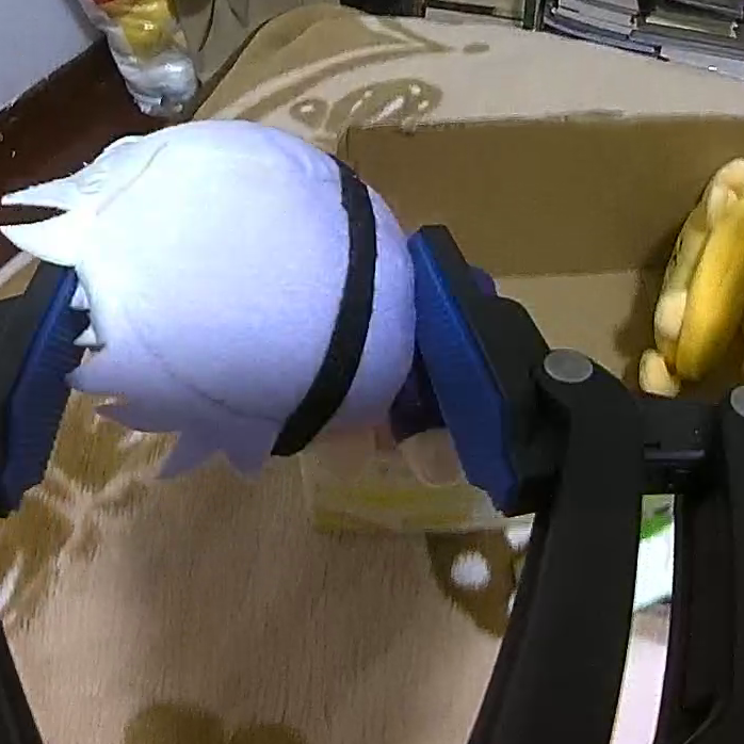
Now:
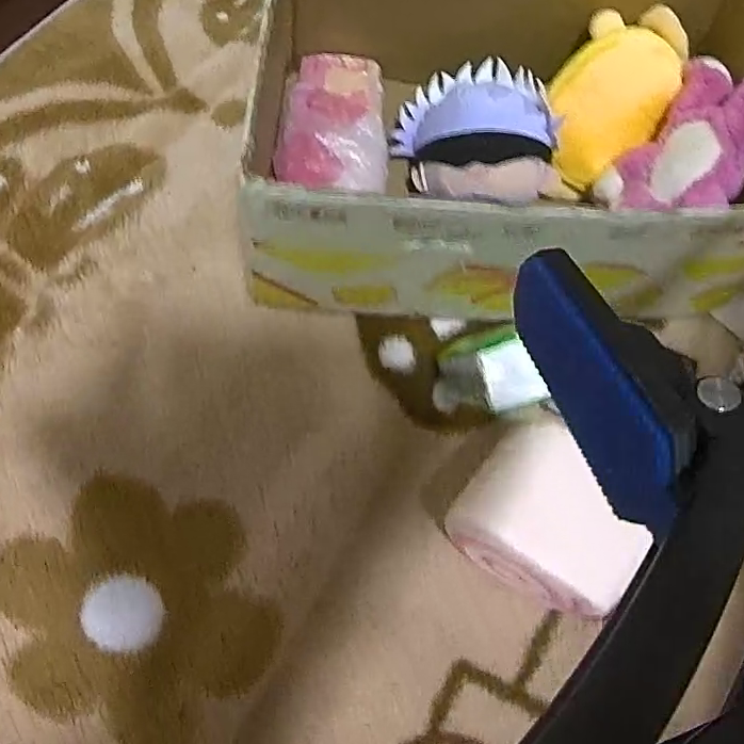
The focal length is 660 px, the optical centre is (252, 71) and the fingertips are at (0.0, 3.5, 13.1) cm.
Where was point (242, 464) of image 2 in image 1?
[306, 687]
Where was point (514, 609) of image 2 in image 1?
out of view
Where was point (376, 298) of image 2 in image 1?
[450, 517]
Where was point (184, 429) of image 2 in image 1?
[244, 654]
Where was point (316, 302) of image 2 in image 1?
[383, 526]
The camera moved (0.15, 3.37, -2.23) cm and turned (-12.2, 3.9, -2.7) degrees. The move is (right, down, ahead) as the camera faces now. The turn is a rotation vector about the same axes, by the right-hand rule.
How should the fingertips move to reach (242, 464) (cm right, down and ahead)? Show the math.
Same point in image 1: (306, 687)
Lens distortion: too large to triangulate
Depth ≈ 23.2 cm
Right of the camera ≈ -0.4 cm
Down from the camera ≈ 15.9 cm
Offset = (right, down, depth) − fingertips = (-0.4, 15.9, 23.2) − (0.0, 3.5, 13.1) = (-0.4, 12.4, 10.1) cm
Between the fingers? no
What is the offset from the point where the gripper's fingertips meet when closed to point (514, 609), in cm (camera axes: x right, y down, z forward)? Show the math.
Same point in image 1: out of view, so can't triangulate
Depth ≈ 17.8 cm
Right of the camera ≈ 10.3 cm
Down from the camera ≈ 21.2 cm
Offset = (right, down, depth) − fingertips = (10.3, 21.2, 17.8) − (0.0, 3.5, 13.1) = (10.3, 17.7, 4.7) cm
Between the fingers? no
